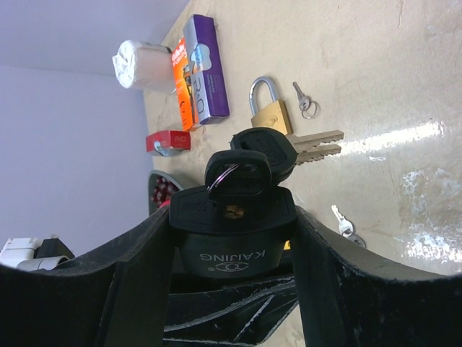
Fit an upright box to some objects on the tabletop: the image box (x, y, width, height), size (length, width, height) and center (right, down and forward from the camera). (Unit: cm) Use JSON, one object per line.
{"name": "brass padlock", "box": [249, 77, 44, 58], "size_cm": [8.6, 5.8, 1.8], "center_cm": [5.7, -9.1, 40.4]}

